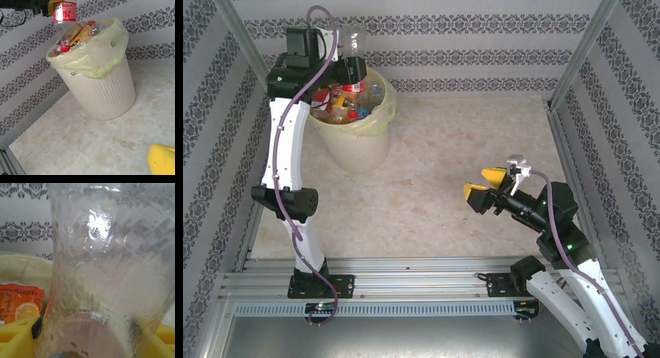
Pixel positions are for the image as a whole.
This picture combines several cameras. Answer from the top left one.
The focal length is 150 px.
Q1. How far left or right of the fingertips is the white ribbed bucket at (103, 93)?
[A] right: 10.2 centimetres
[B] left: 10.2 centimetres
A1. [A] right: 10.2 centimetres

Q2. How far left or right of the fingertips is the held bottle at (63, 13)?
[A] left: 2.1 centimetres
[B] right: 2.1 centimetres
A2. [A] left: 2.1 centimetres

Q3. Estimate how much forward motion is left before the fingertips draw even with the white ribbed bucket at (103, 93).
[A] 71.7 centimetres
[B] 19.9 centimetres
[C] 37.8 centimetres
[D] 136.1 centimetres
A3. [C] 37.8 centimetres

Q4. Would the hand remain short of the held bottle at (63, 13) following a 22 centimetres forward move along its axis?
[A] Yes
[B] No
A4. [A] Yes

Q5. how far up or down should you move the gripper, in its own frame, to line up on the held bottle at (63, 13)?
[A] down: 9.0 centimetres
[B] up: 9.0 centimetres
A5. [B] up: 9.0 centimetres

